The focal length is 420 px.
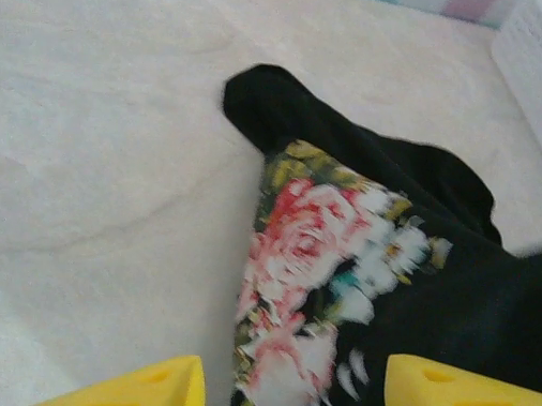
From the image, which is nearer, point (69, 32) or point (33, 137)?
point (33, 137)

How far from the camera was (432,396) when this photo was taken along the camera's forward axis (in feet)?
0.222

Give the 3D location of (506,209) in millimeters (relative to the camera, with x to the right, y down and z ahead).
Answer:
(270, 7, 468)

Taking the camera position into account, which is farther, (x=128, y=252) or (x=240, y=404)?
(x=128, y=252)

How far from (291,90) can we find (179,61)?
114mm

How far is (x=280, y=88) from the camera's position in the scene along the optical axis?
0.374 metres

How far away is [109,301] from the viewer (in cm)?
28.1

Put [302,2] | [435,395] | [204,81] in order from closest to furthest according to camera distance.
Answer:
[435,395]
[204,81]
[302,2]

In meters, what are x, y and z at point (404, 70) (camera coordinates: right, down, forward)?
(0.168, -0.167, 0.526)

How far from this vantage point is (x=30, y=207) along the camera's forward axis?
11.56 inches

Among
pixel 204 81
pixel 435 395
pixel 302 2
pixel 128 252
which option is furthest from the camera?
pixel 302 2

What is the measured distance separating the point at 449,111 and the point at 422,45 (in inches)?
4.49

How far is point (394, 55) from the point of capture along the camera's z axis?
1.755 feet

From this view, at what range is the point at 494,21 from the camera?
68.5 centimetres

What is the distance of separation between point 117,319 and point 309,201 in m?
0.147

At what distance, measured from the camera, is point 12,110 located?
323 mm

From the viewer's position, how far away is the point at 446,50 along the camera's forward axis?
0.585 meters

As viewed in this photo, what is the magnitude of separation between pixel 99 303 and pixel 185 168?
0.126 metres

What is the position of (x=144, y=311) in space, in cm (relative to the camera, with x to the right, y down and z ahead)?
(-8.6, 7.3, 28.6)

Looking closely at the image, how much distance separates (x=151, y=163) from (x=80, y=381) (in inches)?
6.54

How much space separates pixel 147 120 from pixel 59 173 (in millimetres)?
83

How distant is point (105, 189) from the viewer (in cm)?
31.8

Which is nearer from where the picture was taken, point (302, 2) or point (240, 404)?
point (240, 404)
